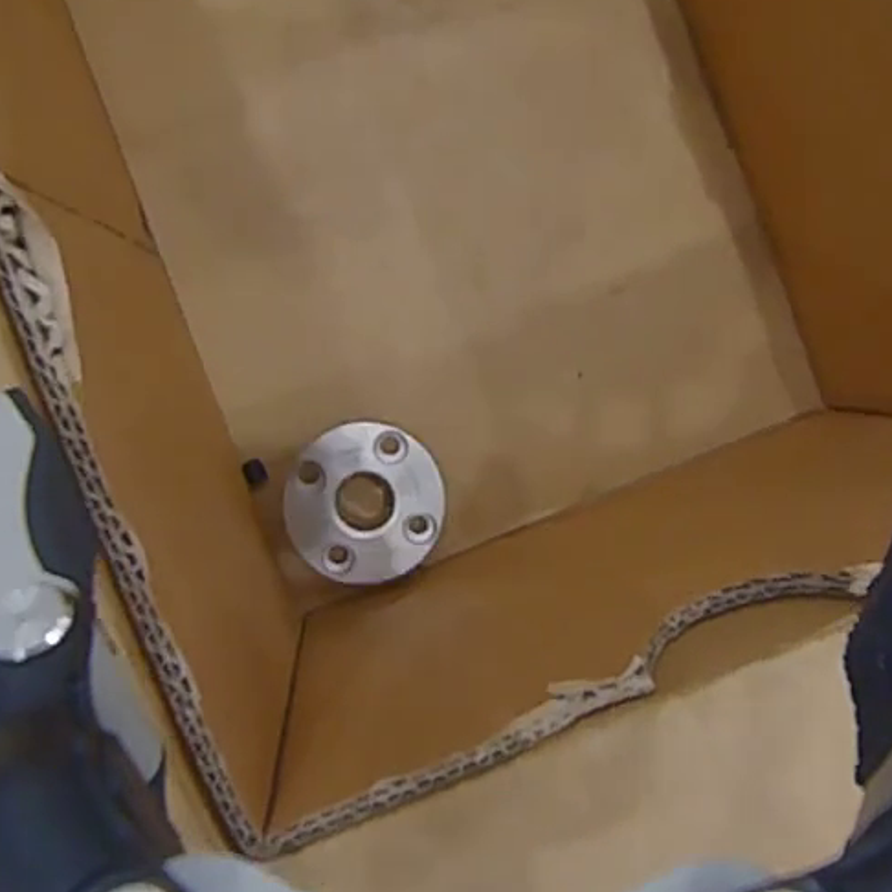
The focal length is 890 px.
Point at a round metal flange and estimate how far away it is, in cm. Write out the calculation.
Pixel: (367, 487)
Edge pixels: (364, 421), (364, 584)
Size in pixels = 584 - 421 = 163 px
Physical size ~ 5.6 cm
Depth = focal length * physical size / size in pixels = 890 * 5.6 / 163 = 30.6 cm
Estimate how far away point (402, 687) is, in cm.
22.3
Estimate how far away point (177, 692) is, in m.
0.171
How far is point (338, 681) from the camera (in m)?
0.243
